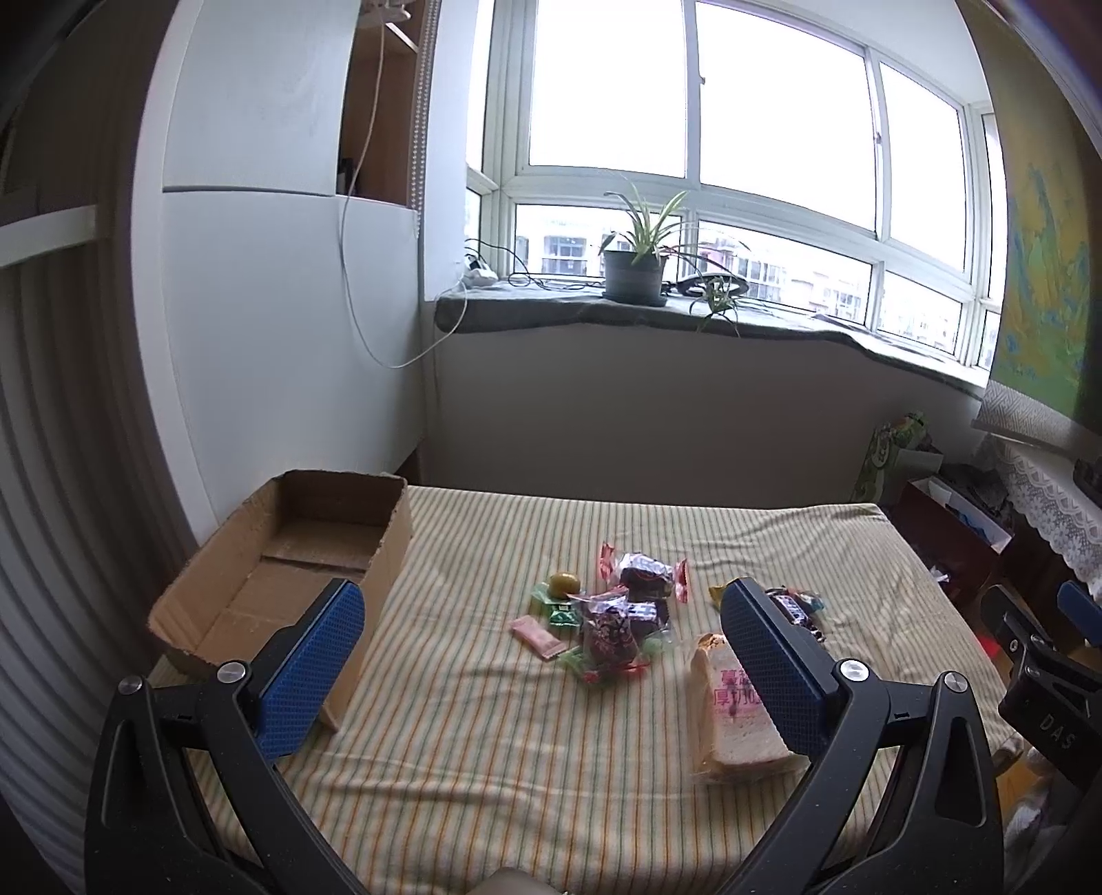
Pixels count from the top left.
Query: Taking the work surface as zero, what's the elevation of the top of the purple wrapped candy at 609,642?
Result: 44 mm
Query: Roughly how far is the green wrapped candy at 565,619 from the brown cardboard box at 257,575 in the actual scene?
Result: 305 mm
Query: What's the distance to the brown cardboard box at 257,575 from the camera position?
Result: 343 mm
